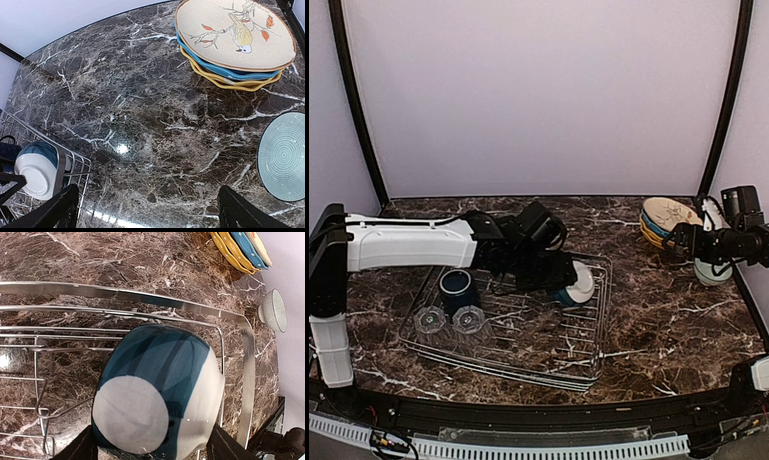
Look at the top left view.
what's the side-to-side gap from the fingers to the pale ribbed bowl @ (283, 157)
right: 19.3cm
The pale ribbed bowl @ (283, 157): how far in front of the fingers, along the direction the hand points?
6.7cm
